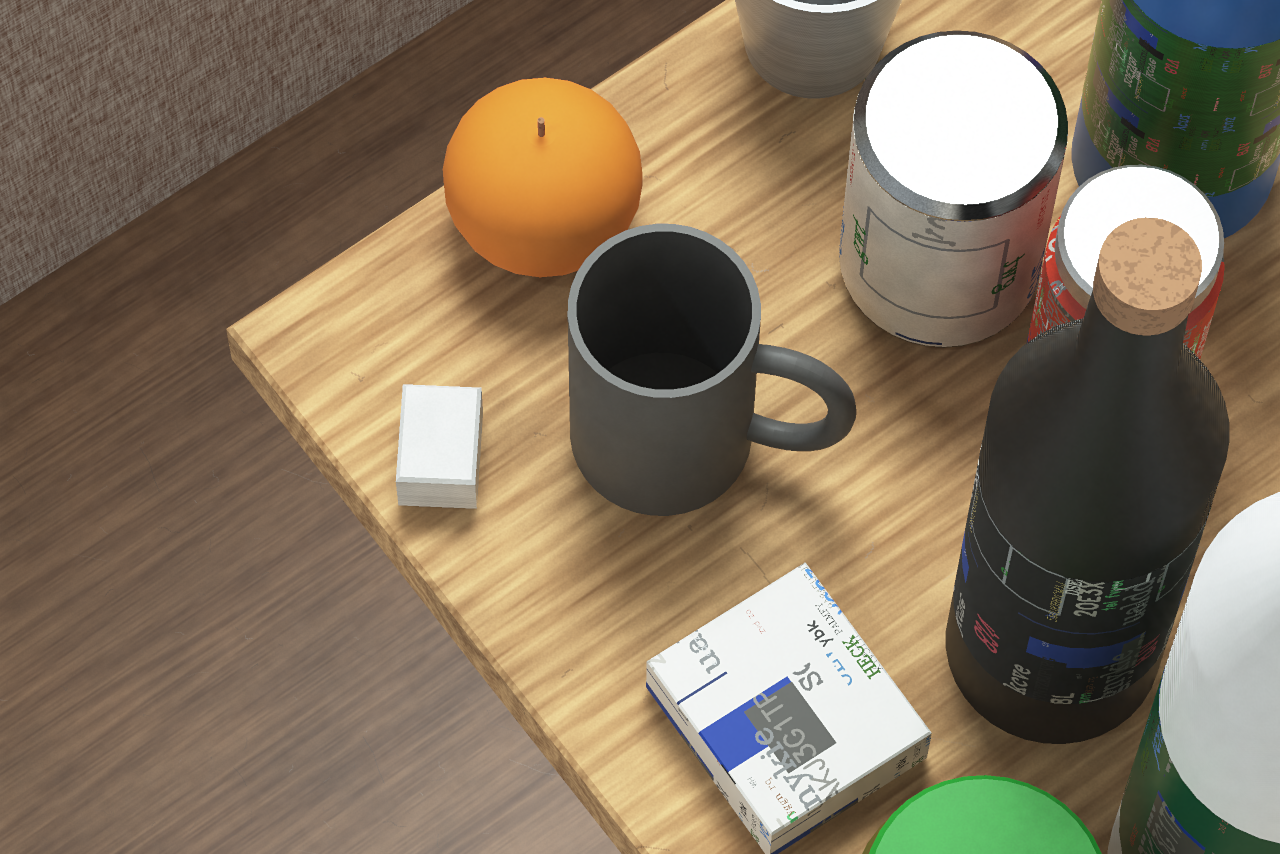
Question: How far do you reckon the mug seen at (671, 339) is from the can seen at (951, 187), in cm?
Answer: About 13 centimeters.

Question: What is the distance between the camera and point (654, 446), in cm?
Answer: About 149 centimeters.

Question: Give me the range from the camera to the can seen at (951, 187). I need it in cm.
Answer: About 148 centimeters.

